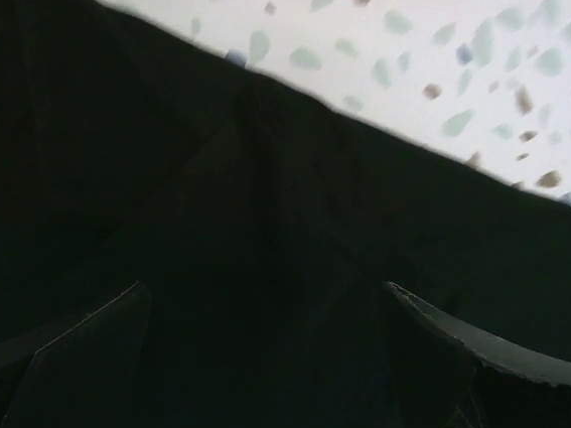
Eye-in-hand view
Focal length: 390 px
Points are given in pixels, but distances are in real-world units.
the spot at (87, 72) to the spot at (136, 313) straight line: 0.10 metres
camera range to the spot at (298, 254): 0.20 metres
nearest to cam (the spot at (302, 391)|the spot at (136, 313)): the spot at (136, 313)
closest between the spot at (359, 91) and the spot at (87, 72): the spot at (87, 72)
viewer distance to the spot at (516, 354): 0.08 metres
